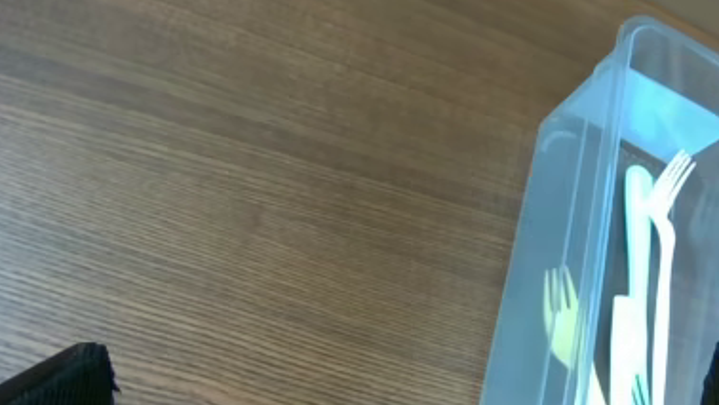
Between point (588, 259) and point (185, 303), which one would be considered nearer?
point (588, 259)

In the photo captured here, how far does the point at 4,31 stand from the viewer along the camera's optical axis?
0.315 m

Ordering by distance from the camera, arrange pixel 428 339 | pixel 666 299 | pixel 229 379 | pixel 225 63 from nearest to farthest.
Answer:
1. pixel 229 379
2. pixel 428 339
3. pixel 225 63
4. pixel 666 299

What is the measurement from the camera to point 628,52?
0.301 metres

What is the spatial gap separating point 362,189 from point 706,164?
22.9cm

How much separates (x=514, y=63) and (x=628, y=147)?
96 millimetres

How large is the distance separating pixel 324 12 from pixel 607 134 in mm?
188

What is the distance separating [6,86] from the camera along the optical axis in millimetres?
306

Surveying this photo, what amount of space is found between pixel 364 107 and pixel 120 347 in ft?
0.583

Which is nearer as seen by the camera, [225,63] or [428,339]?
[428,339]

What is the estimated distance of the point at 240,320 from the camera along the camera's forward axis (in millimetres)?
300

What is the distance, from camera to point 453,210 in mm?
355

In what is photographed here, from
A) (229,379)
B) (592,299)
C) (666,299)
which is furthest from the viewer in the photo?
(666,299)

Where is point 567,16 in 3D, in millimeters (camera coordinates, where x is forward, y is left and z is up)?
(443, -156, 140)

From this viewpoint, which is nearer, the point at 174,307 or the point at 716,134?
the point at 174,307

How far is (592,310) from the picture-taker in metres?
0.237

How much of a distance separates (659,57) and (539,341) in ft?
0.570

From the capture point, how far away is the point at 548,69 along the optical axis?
0.417m

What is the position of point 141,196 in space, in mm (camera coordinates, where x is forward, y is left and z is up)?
(306, 104, 3)

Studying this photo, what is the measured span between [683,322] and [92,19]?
386 millimetres

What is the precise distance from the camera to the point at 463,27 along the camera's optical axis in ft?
1.334

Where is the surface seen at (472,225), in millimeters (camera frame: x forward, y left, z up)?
(355, -66, -13)

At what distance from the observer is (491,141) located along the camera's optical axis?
380mm
